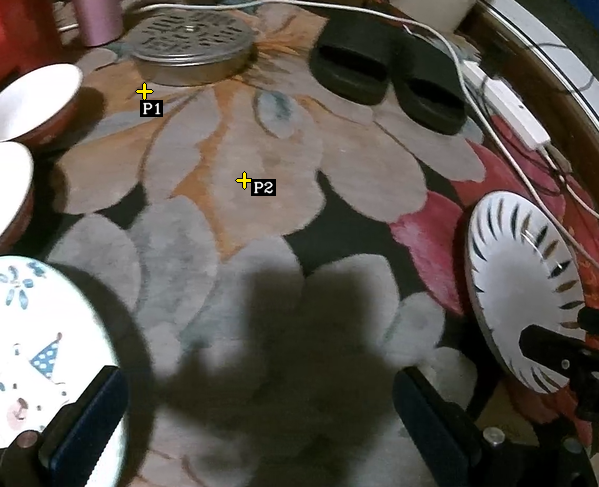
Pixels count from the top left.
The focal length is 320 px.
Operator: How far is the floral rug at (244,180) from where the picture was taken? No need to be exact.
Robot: 252 millimetres
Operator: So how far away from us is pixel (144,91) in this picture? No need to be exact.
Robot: 279 millimetres
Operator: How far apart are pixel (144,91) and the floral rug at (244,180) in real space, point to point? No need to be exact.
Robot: 158 millimetres
